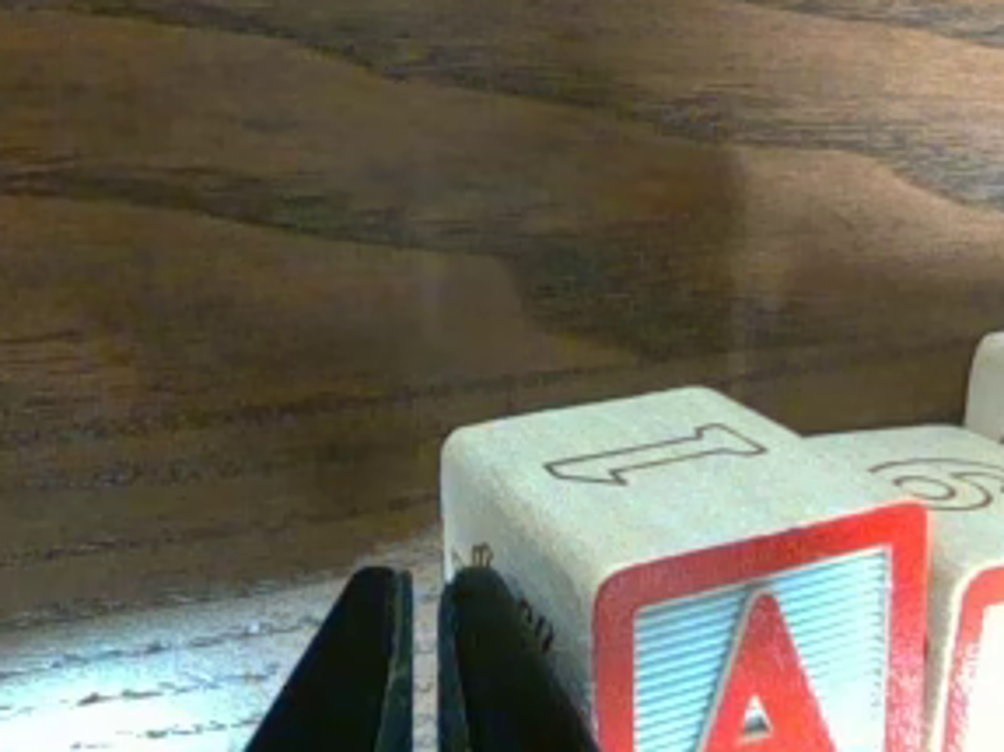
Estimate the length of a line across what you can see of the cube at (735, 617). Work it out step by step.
Real span: about 3.1 cm
Edges: (526, 617), (921, 617)
Span in the image = 921 - 526 = 395 px
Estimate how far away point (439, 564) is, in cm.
10.8
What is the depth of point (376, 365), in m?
0.102
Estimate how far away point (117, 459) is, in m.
0.096
